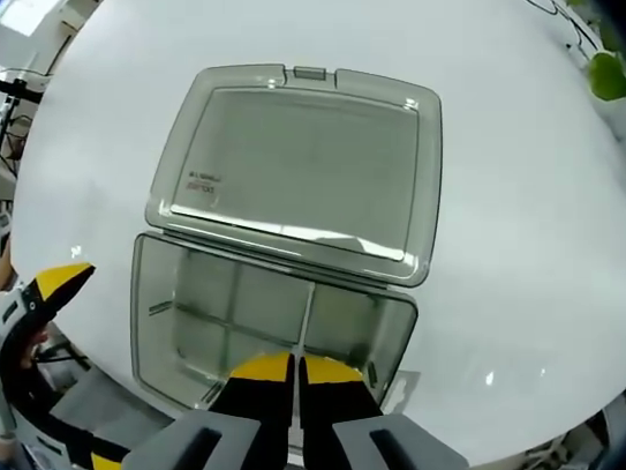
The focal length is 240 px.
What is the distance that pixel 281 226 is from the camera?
128 mm

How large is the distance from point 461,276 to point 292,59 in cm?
20.4

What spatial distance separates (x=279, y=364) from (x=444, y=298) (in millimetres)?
116

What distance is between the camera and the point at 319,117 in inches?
5.17

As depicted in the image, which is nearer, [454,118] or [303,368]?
[303,368]

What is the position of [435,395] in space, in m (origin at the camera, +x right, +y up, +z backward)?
(0.097, -0.121, -0.141)

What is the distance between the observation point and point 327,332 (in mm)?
151

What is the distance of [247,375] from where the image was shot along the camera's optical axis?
7.8 centimetres

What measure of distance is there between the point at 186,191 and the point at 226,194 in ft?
0.09

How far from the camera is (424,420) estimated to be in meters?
0.14

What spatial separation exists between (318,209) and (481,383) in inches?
7.53

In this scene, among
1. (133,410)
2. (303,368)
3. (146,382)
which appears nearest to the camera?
(303,368)

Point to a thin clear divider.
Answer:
(304, 311)

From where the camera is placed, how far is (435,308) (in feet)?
0.47

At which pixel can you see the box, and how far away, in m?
(159, 311), 0.145 m

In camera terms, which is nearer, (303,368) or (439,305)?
(303,368)

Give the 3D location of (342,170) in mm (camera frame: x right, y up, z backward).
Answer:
(16, 35, -128)

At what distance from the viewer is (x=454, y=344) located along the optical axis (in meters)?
0.14

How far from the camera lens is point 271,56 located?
160 millimetres
